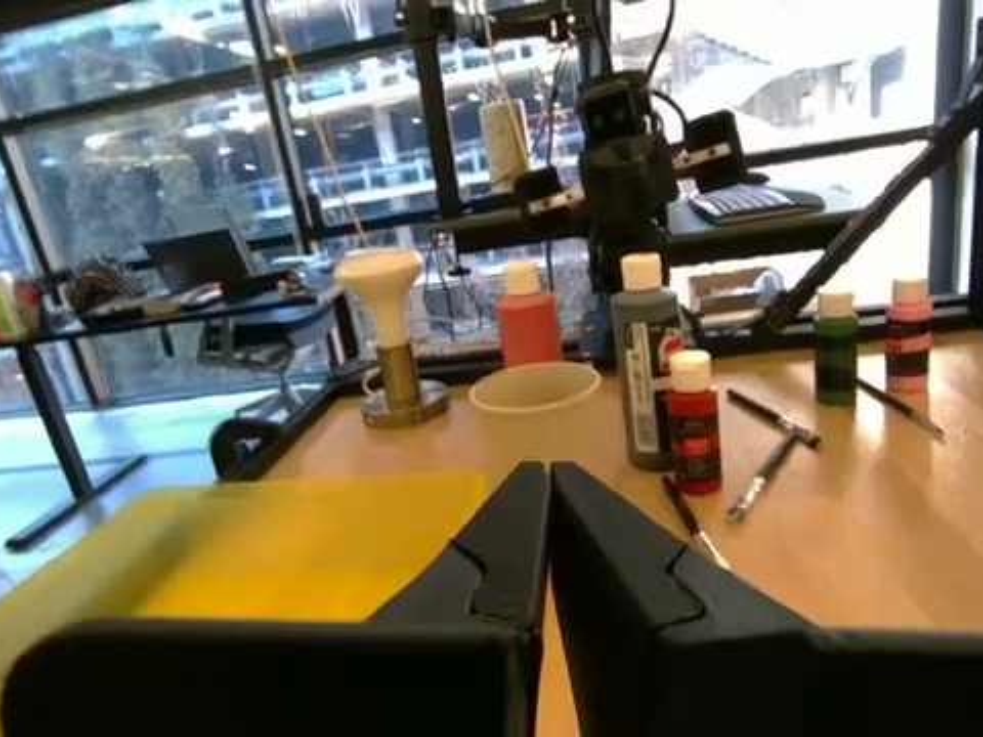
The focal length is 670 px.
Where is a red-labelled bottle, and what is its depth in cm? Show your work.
Location: (691, 398)
Edge pixels: (689, 350), (697, 493)
Apparent size = √((697 − 689)² + (493 − 350)²) = 143 px
True size ≈ 10.3 cm
Distance from the camera = focal length × true size / apparent size = 670 × 10.3 / 143 = 48.3 cm
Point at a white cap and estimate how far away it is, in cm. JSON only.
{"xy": [642, 265], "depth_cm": 48.3}
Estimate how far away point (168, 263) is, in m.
2.463
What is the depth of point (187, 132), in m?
3.488
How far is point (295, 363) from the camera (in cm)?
349.0
